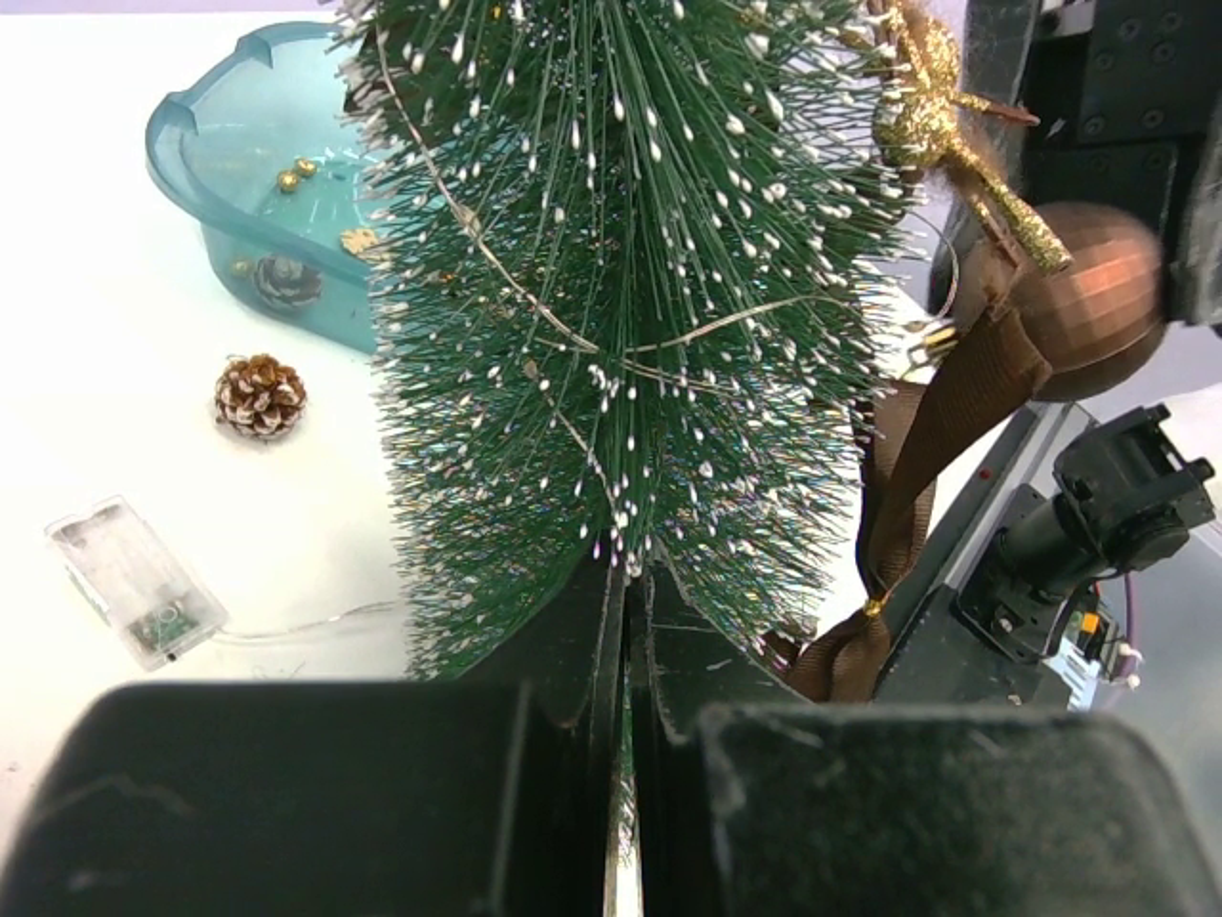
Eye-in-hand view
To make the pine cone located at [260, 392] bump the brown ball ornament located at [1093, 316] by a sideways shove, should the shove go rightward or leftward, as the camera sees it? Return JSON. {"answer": "rightward"}
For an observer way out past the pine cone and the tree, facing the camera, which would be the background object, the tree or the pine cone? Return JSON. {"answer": "the tree"}
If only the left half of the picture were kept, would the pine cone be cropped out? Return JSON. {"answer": "no"}
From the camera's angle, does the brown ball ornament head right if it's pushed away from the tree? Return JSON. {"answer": "yes"}
